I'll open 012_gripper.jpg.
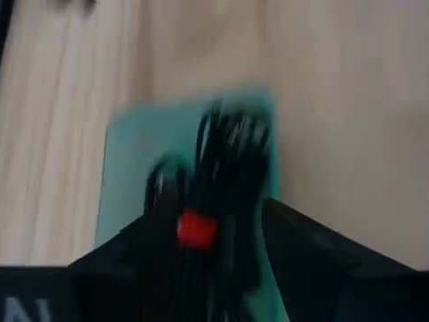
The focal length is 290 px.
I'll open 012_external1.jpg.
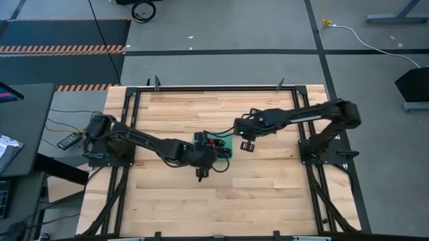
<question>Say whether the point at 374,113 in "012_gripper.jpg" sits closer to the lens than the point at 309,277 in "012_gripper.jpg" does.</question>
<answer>No</answer>
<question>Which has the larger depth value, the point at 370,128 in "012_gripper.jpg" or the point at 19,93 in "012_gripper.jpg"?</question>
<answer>point at 19,93 in "012_gripper.jpg"</answer>
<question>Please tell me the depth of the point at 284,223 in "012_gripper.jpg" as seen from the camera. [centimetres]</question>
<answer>8.6</answer>
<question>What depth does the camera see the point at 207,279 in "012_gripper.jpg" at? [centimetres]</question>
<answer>20.1</answer>
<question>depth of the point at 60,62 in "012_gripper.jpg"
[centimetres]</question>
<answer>37.2</answer>
